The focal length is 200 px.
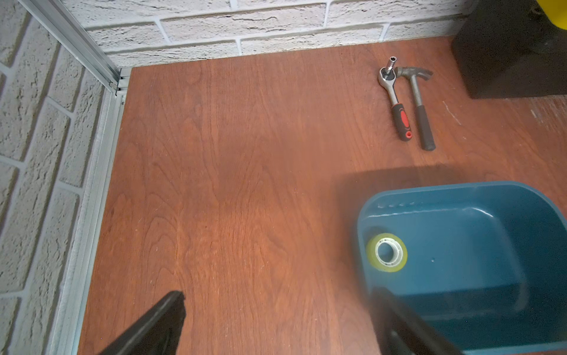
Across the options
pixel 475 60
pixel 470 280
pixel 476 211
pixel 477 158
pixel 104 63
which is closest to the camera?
pixel 470 280

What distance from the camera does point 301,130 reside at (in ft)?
1.200

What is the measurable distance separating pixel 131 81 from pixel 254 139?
304mm

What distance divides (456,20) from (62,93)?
2.583 ft

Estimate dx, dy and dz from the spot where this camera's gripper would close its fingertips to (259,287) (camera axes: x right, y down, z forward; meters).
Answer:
(-0.029, 0.091, 0.189)

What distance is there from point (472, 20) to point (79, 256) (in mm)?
799

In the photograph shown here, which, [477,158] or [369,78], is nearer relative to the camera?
[477,158]

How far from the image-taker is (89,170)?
39.5cm

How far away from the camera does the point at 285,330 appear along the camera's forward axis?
267 millimetres

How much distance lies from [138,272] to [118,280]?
31 millimetres

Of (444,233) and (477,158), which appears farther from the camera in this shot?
(477,158)

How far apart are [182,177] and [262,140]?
150 millimetres

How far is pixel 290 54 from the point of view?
1.407 feet

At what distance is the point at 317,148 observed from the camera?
0.352m

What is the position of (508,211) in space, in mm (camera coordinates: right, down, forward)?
(317, 38, 274)

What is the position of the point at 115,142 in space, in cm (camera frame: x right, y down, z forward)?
(-32.9, -7.3, 39.7)

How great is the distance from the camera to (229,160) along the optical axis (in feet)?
1.155

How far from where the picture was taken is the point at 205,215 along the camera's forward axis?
0.322 metres

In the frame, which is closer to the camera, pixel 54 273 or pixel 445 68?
pixel 54 273

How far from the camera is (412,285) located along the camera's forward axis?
0.891 feet

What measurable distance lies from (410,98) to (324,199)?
254mm

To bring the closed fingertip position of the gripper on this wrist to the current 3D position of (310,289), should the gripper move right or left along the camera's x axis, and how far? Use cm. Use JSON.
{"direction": "right", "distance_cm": 4.3}

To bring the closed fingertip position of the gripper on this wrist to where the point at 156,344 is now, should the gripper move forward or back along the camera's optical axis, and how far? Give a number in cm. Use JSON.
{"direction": "back", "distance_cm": 3.0}

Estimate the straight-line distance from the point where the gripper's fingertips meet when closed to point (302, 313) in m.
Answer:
0.215

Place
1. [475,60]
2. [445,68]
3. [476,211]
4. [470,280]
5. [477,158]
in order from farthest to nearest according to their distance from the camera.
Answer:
[445,68] → [475,60] → [477,158] → [476,211] → [470,280]

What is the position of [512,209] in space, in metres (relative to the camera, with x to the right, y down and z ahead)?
(0.316, 0.035, 0.269)

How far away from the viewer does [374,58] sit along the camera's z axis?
41.5cm
